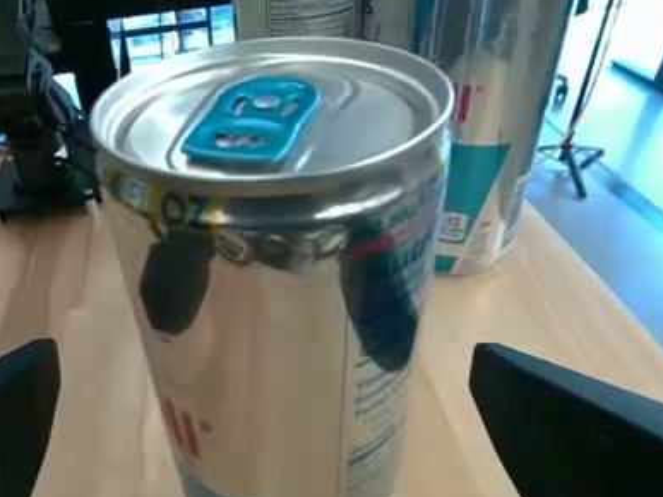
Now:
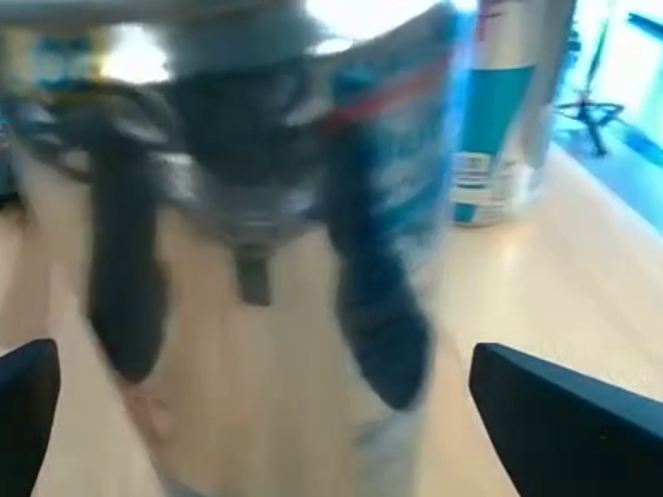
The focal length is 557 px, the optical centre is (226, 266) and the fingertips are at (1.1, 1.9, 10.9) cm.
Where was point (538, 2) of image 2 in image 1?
[517, 90]
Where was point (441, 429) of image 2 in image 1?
[414, 456]
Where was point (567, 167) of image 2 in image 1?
[539, 225]
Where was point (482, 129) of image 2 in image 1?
[462, 193]
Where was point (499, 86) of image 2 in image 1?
[477, 161]
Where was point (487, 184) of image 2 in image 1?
[466, 240]
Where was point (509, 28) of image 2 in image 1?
[490, 106]
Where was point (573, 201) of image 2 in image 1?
[541, 257]
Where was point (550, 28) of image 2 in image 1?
[527, 112]
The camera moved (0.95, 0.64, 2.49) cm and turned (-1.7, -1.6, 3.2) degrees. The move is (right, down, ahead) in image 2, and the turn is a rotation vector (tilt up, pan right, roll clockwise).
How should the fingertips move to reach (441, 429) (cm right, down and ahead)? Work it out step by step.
Same point in image 1: (414, 456)
Lens distortion: small
Corrected for the turn = (414, 456) rotated by (1.7, 1.6, -3.2) degrees = (440, 428)
Disparity in x = 440 − 441 = -1 px, too small to triangulate
Depth ≈ 15.7 cm
Right of the camera = (x − centre x) × depth ÷ focal length = (441 − 226) × 15.7 ÷ 557 = 6.1 cm
Down from the camera = (y − centre y) × depth ÷ focal length = (429 − 266) × 15.7 ÷ 557 = 4.6 cm
From the fingertips = (right, down, depth) − fingertips = (6.1, 4.6, 15.7) − (1.1, 1.9, 10.9) = (5.0, 2.7, 4.8) cm
Would the fingertips close on that exact spot? no
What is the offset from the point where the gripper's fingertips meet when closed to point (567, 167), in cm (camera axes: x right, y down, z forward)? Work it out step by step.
Same point in image 1: (539, 225)
Lens distortion: small
Corrected for the turn = (539, 225) rotated by (1.7, 1.6, -3.2) degrees = (557, 189)
Disparity in y = 189 − 167 = 22 px
Pixels from centre = 189 − 266 = -77 px
Depth = (focal length × move down − pixels from centre × move ahead) ÷ disparity = (557 × 0.64 − (-77) × 2.49) ÷ 22 = (356.48 − (-191.73)) ÷ 22 = 548.21 ÷ 22 = 24.9 cm
Right of the camera ≈ 15.4 cm
Down from the camera ≈ -4.5 cm
From the fingertips = (right, down, depth) − fingertips = (15.4, -4.5, 24.9) − (1.1, 1.9, 10.9) = (14.3, -6.4, 14.0) cm
Would the fingertips close on that exact spot? no
